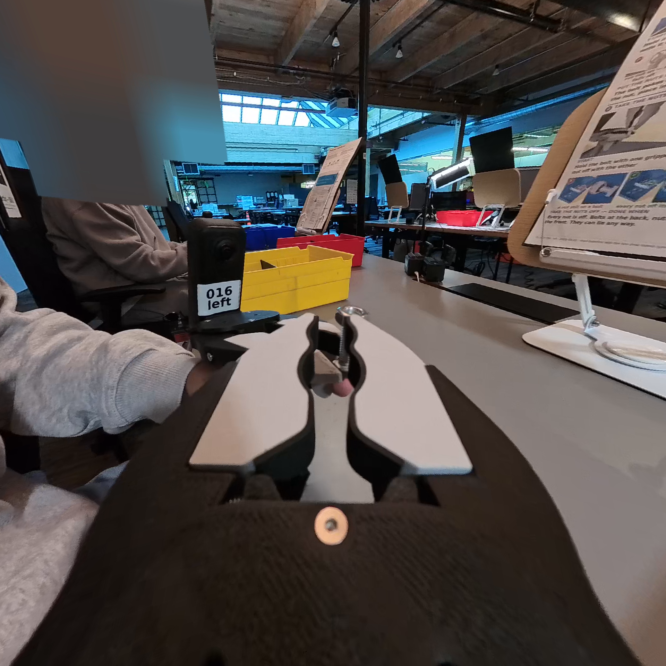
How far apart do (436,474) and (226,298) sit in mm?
237

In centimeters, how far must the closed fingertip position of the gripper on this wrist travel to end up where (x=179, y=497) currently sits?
10.2

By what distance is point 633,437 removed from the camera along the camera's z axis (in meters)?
0.264

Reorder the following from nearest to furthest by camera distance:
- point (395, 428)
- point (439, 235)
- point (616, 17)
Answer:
point (395, 428), point (439, 235), point (616, 17)

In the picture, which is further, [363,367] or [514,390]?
[514,390]

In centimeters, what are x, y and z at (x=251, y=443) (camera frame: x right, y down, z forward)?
(-2.0, 2.7, 6.9)

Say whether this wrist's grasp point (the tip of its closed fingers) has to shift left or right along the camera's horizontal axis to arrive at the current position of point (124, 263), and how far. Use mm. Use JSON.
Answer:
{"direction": "left", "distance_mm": 647}

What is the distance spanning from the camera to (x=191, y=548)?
1.86 inches

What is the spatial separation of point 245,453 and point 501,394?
344 mm

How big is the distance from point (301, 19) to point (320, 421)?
18.878 ft

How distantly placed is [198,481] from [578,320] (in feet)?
2.101

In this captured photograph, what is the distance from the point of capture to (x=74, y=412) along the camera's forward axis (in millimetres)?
271

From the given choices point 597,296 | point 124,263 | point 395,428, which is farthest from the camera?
point 597,296

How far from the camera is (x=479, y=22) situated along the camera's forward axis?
421.1cm

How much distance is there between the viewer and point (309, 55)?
4969 millimetres

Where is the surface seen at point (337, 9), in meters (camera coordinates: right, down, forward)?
(0.065, -4.469, 3.865)

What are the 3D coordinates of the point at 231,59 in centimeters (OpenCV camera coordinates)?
(-167.6, -450.3, 460.0)

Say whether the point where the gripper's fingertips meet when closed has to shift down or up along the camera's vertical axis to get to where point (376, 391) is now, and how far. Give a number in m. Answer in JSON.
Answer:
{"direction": "down", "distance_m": 0.025}

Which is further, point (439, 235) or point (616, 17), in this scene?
point (616, 17)

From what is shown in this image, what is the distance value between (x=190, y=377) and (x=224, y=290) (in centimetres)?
8.6

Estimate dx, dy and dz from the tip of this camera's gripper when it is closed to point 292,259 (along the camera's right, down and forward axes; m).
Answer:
(-0.109, -0.191, 0.604)

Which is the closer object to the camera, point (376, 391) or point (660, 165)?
point (376, 391)

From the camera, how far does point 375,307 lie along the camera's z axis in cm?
61.0

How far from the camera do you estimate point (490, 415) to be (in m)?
0.297

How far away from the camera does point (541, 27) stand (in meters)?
3.899

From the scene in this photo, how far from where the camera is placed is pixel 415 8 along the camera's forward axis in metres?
3.734

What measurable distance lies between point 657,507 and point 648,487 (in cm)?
1.8
